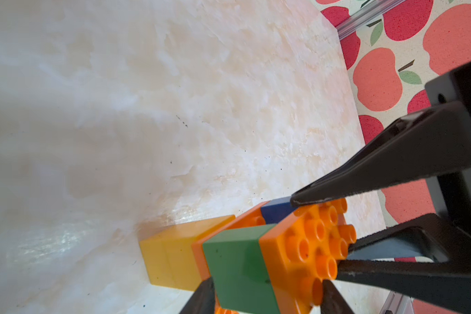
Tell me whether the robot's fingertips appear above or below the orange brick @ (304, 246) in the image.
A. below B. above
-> A
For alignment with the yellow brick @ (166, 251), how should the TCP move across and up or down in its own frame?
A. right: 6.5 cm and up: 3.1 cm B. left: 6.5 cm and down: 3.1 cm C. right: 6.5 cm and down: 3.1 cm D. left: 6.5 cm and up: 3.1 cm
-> B
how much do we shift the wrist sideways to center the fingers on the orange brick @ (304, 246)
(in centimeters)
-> Right: 1.5 cm
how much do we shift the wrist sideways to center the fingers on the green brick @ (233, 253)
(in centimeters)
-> Left: 1.5 cm
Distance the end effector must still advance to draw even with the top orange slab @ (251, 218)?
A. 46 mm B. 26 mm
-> A
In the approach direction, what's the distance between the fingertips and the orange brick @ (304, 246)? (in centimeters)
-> 0.6 cm
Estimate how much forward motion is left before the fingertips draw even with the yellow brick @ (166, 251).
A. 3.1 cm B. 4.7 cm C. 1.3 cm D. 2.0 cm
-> B
